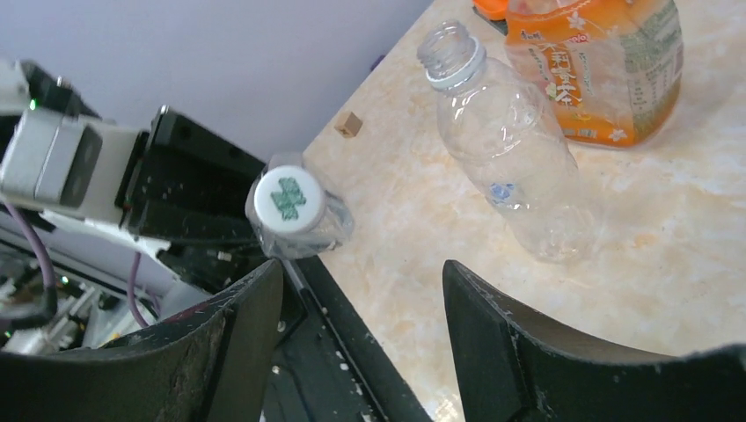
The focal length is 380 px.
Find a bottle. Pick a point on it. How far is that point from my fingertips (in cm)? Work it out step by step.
Where the fingertips would meet: at (363, 266), depth ≈ 14.9 cm
Bottle: at (498, 127), depth ≈ 20.5 cm
Ahead = object depth - fingertip depth = 20.5 - 14.9 = 5.6 cm
Right of the fingertips ≈ 7.1 cm
Down from the fingertips ≈ -6.7 cm
Total distance = √(ahead² + right² + down²) = √(5.6² + 7.1² + (-6.7)²) = 11.3 cm
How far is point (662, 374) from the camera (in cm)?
4.3
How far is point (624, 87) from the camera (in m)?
0.271
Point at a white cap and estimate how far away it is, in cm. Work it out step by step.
Pixel: (288, 193)
Edges: (253, 200), (325, 200)
Size in pixels = 325 - 253 = 72 px
Physical size ≈ 3.0 cm
Distance from the camera = focal length · physical size / size in pixels = 380 · 3.0 / 72 = 15.8 cm
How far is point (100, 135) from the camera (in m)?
0.209
